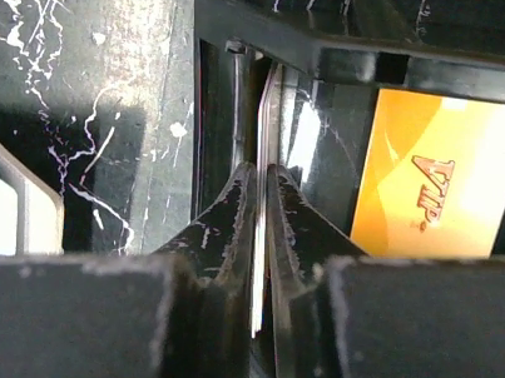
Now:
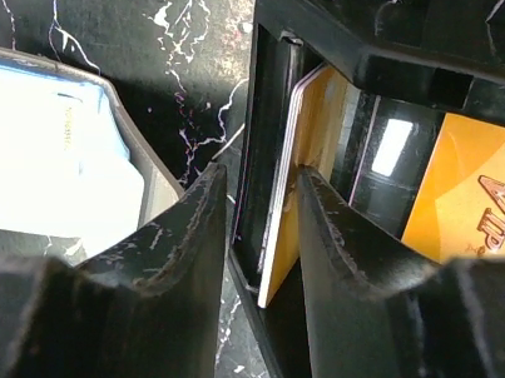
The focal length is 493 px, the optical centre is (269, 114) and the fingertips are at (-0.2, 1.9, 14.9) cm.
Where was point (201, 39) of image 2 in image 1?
[56, 54]
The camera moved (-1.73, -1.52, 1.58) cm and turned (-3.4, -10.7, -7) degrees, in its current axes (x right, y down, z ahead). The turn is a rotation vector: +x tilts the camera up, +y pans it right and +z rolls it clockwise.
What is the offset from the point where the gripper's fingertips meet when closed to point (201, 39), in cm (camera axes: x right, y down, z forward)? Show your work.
In image 1: (56, 54)
Lens distortion: small
With the camera's turn undone = (56, 54) rotated by (3.4, 10.7, 7) degrees = (166, 9)
Disparity in x = 166 - 201 = -35 px
Pixels from centre = 166 - 269 = -103 px
Depth = (focal length · move right - pixels from centre · move ahead) / disparity = (493 · (-1.73) - (-103) · 1.58) / (-35) = (-852.89 - (-162.74)) / (-35) = -690.15 / (-35) = 19.7 cm
Right of the camera = (x - centre x) · depth / focal length = (201 - 269) · 19.7 / 493 = -2.7 cm
Down from the camera = (y - centre y) · depth / focal length = (39 - 114) · 19.7 / 493 = -3.0 cm
From the fingertips = (right, down, depth) - fingertips = (-2.7, -3.0, 19.7) - (-0.2, 1.9, 14.9) = (-2.5, -4.9, 4.8) cm
Between the fingers? no
